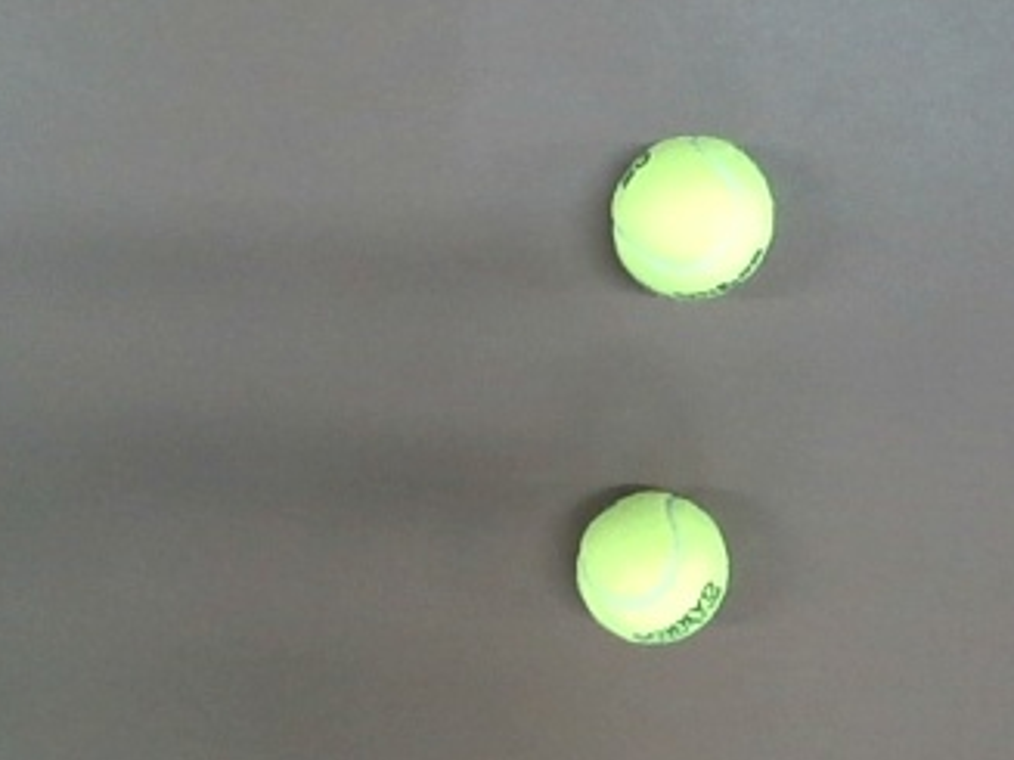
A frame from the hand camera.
| the tennis ball @ [693, 200] width (millimetres) | 66 |
